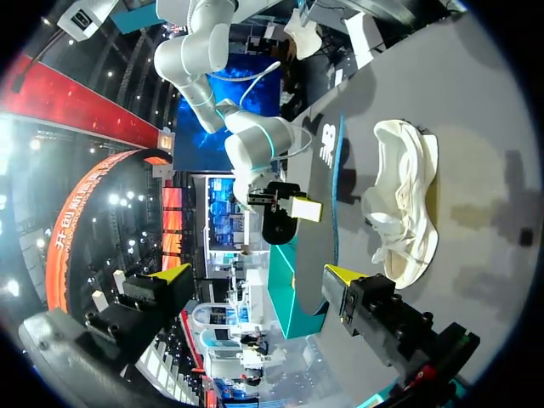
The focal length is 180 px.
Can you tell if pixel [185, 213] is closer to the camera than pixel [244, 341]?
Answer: No.
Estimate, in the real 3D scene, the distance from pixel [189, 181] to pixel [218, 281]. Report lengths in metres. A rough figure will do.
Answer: ~3.8 metres
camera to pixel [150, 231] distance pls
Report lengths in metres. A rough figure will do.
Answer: It's 6.0 metres away.
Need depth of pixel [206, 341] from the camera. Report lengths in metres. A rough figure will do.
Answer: Around 4.4 metres.
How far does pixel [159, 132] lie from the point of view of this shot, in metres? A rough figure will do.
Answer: About 5.7 metres from the camera.
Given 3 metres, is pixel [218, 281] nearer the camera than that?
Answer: No.
